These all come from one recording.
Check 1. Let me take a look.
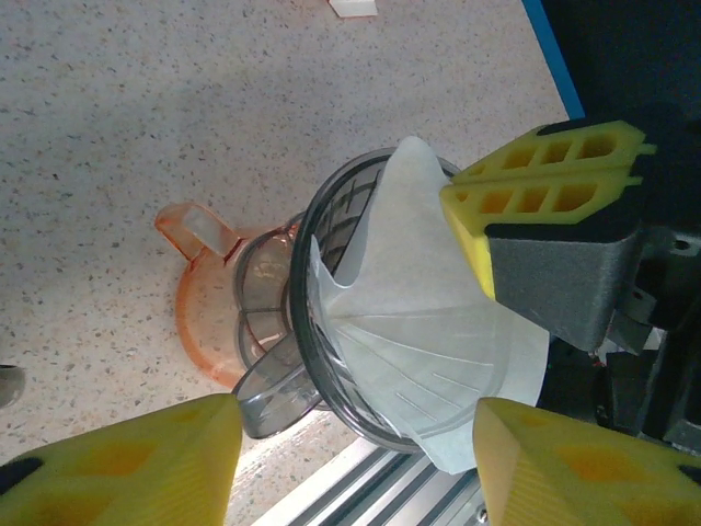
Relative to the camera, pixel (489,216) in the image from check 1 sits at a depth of 13cm.
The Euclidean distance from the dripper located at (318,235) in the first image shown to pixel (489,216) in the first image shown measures 5cm.
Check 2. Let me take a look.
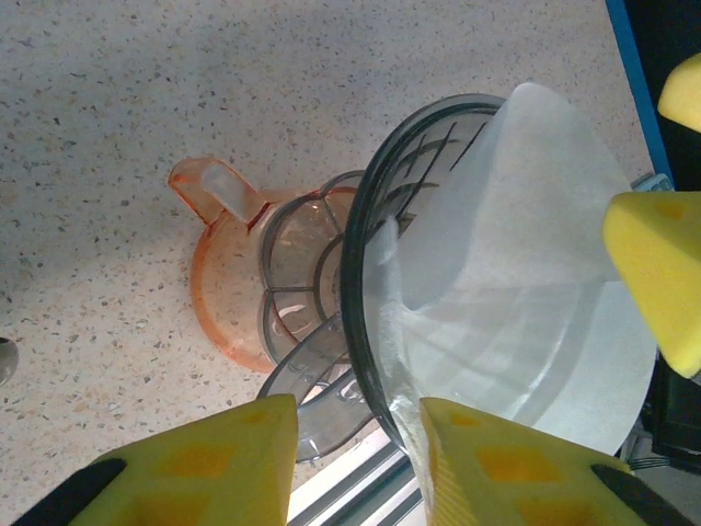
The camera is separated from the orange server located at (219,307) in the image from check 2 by 24cm.
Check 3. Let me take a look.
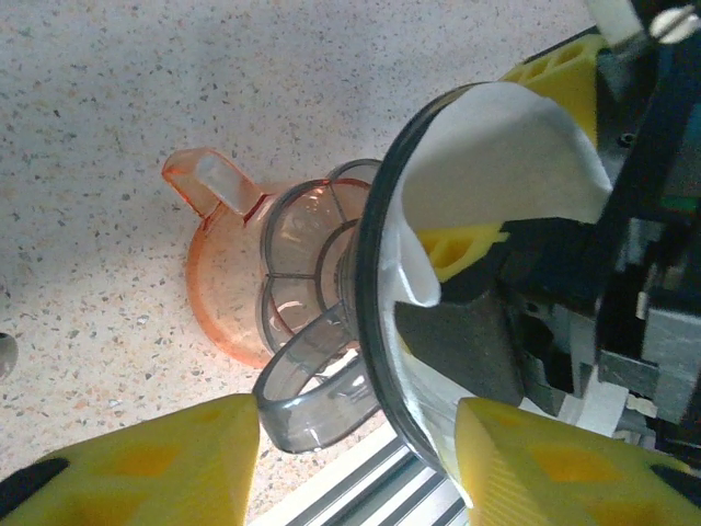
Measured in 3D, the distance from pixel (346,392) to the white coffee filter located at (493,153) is 7cm.
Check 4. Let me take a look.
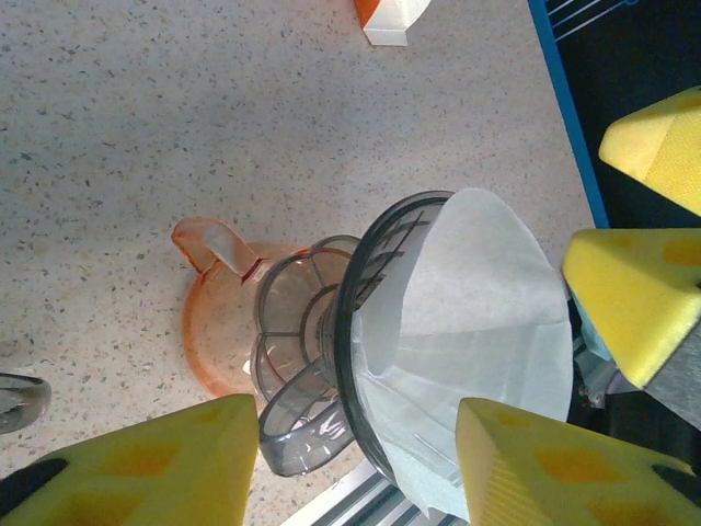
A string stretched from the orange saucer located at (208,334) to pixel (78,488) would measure 21cm.
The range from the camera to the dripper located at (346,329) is 13cm.
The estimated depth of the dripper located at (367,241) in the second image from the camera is 9cm.
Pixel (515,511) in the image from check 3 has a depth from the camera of 6cm.
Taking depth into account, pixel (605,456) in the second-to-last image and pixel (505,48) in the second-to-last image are 39cm apart.
